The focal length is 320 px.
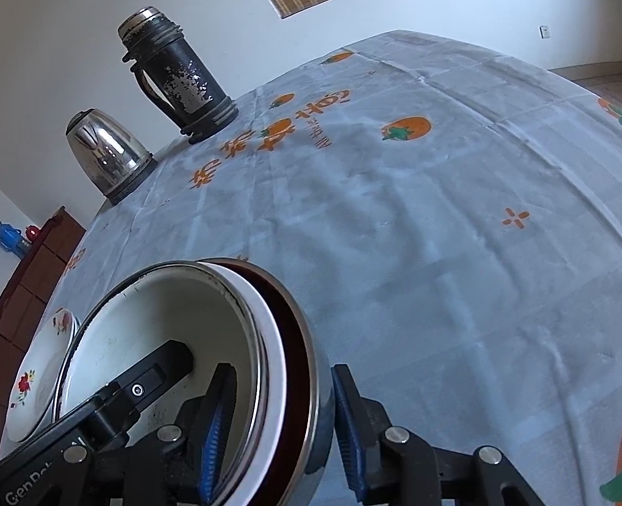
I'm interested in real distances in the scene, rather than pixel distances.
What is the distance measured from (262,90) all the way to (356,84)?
0.352 meters

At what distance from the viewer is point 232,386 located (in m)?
0.102

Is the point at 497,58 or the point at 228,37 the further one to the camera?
the point at 228,37

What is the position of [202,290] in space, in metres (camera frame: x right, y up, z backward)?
(-0.046, -0.016, -0.131)

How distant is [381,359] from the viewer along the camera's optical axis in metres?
0.160

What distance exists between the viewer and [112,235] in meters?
0.523

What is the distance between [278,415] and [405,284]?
5.04 inches

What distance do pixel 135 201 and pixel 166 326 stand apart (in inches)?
21.71

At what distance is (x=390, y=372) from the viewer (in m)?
0.153

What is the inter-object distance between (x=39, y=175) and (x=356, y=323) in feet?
9.129

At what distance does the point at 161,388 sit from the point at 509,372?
6.42 inches

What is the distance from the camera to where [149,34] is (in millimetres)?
461

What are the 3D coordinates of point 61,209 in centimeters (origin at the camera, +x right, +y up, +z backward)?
(-200.7, 42.3, -201.8)

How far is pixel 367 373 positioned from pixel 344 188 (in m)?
0.169

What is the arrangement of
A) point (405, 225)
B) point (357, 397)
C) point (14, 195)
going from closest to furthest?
1. point (357, 397)
2. point (405, 225)
3. point (14, 195)

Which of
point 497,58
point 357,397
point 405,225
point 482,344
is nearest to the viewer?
point 357,397

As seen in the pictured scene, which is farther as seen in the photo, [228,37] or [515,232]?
[228,37]

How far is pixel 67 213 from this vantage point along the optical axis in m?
2.067

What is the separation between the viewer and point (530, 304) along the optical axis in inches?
5.54

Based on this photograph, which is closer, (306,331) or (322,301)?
(306,331)

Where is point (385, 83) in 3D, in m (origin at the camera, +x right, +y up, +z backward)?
(0.114, 0.250, -0.416)

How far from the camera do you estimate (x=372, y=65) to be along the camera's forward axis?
512 millimetres

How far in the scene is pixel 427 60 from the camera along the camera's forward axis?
43.4 centimetres
